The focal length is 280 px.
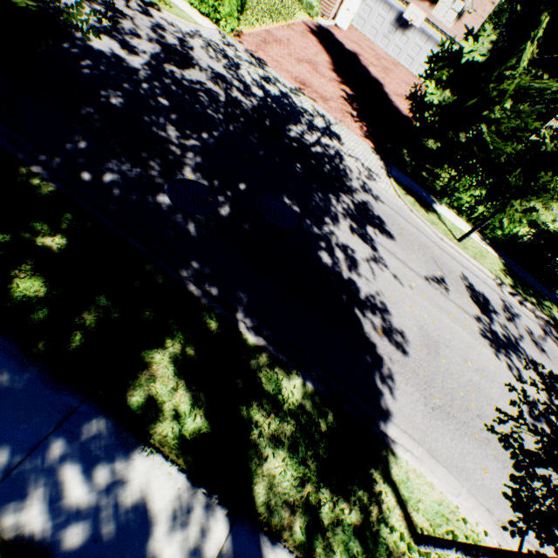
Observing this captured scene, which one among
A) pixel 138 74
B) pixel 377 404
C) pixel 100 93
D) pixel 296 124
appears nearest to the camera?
pixel 377 404

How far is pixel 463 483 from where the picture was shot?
5.07 m

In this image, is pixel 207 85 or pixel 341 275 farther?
pixel 207 85

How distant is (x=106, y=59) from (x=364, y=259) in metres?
8.91

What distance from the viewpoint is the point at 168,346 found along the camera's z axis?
400 cm

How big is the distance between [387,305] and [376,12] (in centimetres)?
3218

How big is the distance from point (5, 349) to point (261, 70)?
14.2 m

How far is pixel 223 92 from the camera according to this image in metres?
9.66

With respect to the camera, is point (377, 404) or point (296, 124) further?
point (296, 124)

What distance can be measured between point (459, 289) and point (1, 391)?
11.1 meters

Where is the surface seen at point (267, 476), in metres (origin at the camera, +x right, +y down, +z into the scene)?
(-0.15, 2.59, 3.66)

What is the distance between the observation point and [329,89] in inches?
593

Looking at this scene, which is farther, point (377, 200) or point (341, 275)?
point (377, 200)

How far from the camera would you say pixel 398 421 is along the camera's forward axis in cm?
523

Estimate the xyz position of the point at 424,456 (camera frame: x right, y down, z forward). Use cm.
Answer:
(263, 321, 505)

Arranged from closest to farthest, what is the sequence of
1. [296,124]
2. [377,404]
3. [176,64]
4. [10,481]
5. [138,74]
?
[10,481]
[377,404]
[138,74]
[176,64]
[296,124]

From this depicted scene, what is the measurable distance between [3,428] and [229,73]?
40.8 ft

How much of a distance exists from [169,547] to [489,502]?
558 cm

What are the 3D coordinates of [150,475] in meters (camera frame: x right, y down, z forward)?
(-1.46, 2.23, 3.16)

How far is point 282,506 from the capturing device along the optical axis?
11.6ft

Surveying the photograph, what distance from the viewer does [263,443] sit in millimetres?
3871

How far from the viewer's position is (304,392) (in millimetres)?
4578

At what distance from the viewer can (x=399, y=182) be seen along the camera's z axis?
40.3 feet
